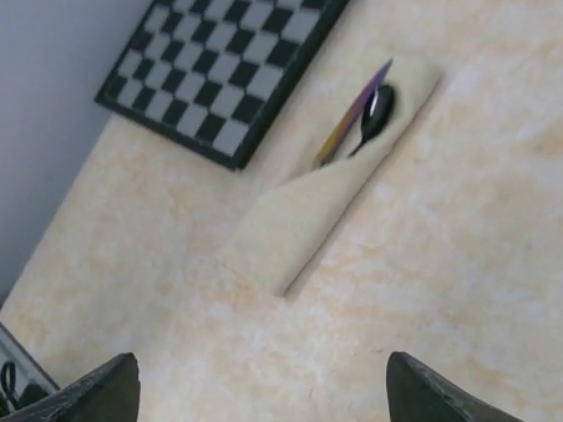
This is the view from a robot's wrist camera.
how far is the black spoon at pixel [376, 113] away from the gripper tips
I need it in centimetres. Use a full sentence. Right now, the black spoon at pixel [376, 113] is 41.4 centimetres from the gripper tips.
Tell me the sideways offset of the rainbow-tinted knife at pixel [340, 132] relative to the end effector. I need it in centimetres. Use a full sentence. For the fingers to line up with the rainbow-tinted knife at pixel [340, 132], the hand should shift 6.7 centimetres to the right.
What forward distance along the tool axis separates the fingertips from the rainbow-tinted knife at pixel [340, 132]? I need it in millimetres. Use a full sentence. In the gripper's forward direction, the gap from the tips to the rainbow-tinted knife at pixel [340, 132] measures 376 millimetres.
